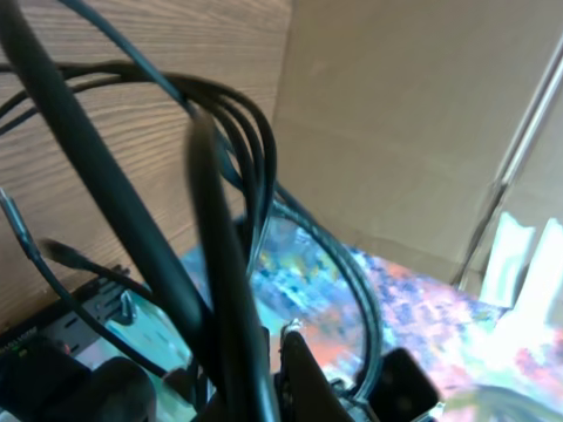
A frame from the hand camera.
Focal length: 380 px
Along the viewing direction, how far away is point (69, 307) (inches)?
16.0 inches

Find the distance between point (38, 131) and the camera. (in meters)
0.329 meters

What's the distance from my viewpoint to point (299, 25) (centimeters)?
69.2 centimeters

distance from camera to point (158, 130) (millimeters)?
471 millimeters

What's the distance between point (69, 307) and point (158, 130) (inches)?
8.9 inches

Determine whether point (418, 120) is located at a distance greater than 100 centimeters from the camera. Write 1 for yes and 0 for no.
0

